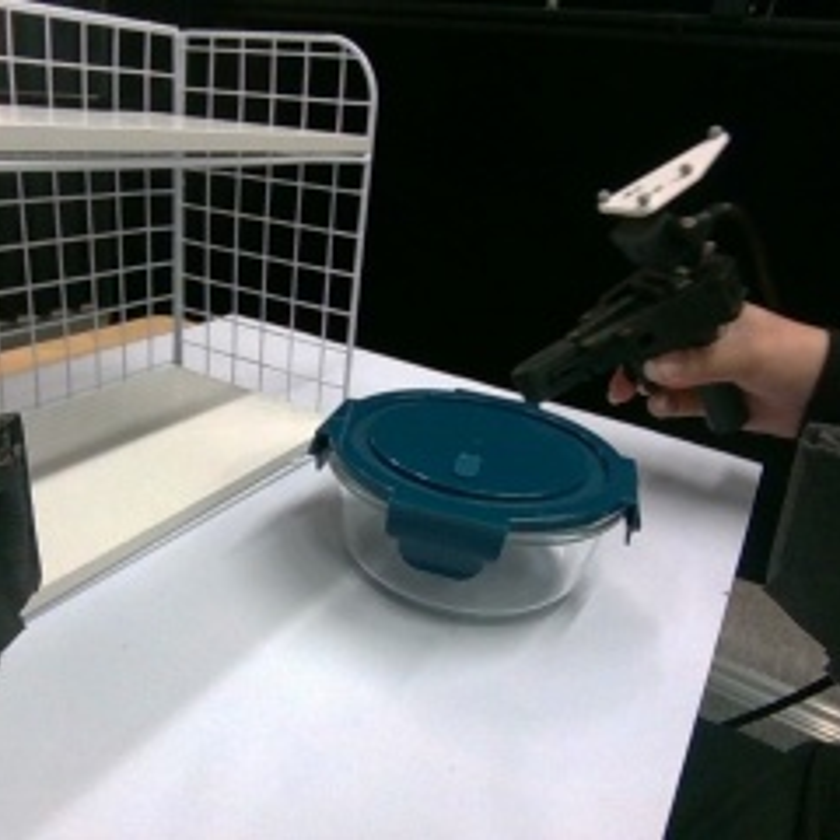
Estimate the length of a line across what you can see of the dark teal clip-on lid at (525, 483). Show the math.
True size: about 13.3 cm
Endpoints: (358, 483), (635, 483)
Size in pixels = 635 - 358 = 277 px
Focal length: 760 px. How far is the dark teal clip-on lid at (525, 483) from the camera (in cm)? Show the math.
Depth = focal length * true size / size in pixels = 760 * 13.3 / 277 = 36.5 cm
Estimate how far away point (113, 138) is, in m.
0.291
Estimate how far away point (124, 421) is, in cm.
48.6
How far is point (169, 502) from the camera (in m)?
0.402
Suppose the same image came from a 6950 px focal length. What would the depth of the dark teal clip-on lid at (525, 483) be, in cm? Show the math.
Depth = focal length * true size / size in pixels = 6950 * 13.3 / 277 = 333.7 cm
